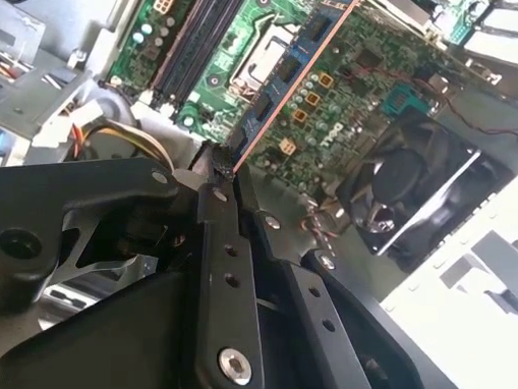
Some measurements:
Check whether the width of the black fan is under 0.2 m.
[A] No [B] Yes
B
Estimate the camera's range to the black fan.
[A] 0.548 m [B] 0.265 m
B
